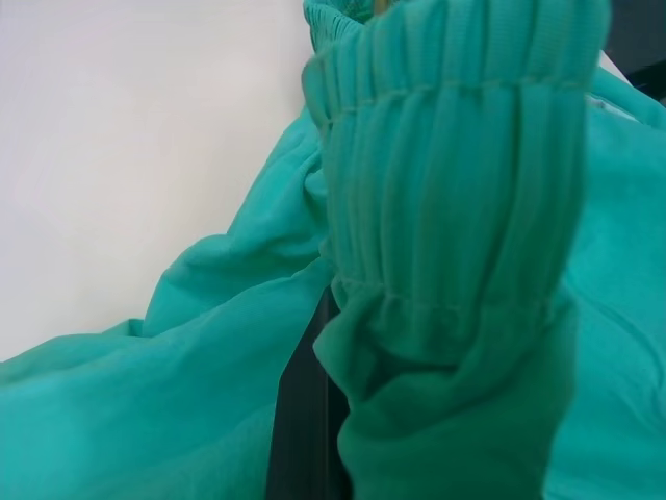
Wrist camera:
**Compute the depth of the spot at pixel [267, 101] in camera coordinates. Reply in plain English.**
Close to 0.244 m.

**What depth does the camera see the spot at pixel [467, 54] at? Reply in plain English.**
0.056 m from the camera.

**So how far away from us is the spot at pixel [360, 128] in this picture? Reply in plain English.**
The camera is 0.064 m from the spot at pixel [360, 128].

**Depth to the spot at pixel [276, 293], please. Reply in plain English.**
It's 0.098 m away.

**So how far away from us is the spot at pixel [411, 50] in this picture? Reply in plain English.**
0.058 m, roughly.

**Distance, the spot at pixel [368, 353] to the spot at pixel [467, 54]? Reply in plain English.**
Best guess: 0.046 m.

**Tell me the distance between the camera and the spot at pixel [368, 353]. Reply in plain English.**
Maybe 0.065 m.

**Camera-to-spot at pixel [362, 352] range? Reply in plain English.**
0.064 m.

